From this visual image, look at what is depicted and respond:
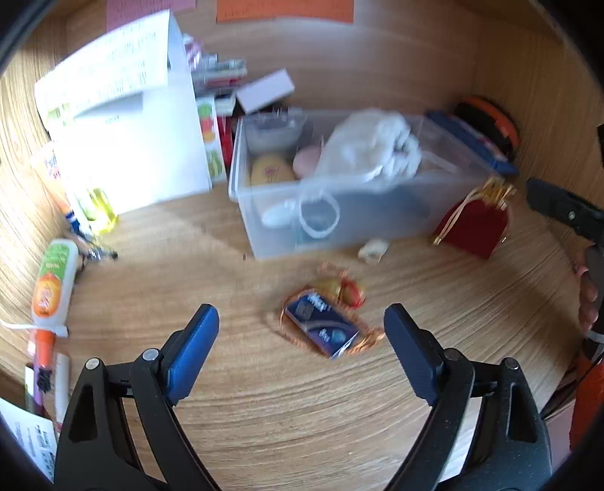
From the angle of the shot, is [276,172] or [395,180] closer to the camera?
[395,180]

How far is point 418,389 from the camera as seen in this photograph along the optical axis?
0.065m

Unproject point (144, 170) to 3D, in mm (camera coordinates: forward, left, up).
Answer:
(219, 188, 88)

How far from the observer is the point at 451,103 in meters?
0.369

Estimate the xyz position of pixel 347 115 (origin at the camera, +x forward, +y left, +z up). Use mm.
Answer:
(254, -56, 160)

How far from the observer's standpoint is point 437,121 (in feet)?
1.184

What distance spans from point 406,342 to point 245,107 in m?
0.298

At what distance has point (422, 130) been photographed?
0.273 metres

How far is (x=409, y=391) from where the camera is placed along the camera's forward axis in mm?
122

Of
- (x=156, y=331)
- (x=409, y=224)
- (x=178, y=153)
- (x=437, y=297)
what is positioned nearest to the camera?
(x=156, y=331)

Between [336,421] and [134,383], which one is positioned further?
[336,421]

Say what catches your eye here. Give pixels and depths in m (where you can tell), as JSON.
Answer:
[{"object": "worktop", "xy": [264, 416], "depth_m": 0.114}, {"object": "blue packet", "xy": [321, 327], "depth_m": 0.147}, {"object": "white pouch", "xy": [372, 149], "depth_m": 0.134}, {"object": "clear bin", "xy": [340, 227]}, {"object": "red pouch", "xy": [474, 225], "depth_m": 0.180}]

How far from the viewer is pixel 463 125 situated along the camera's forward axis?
319mm

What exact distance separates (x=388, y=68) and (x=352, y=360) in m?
0.443

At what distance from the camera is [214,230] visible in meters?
0.219

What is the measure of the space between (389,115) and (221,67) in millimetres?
216

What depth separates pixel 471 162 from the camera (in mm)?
201

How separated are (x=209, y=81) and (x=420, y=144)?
0.962 feet
